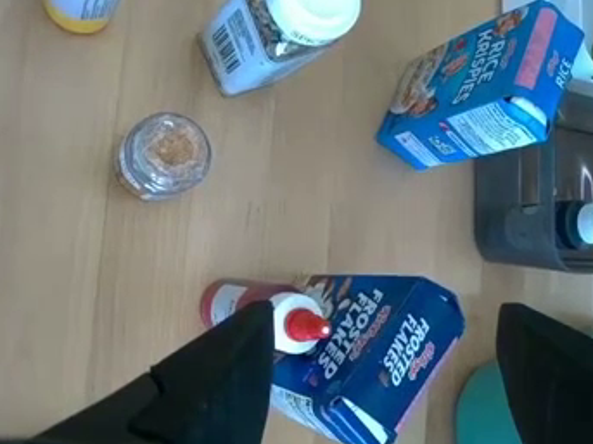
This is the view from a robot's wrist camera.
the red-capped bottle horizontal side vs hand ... left
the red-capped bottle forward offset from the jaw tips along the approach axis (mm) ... 127
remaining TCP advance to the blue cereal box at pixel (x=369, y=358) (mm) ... 115
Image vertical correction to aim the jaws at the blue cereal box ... down
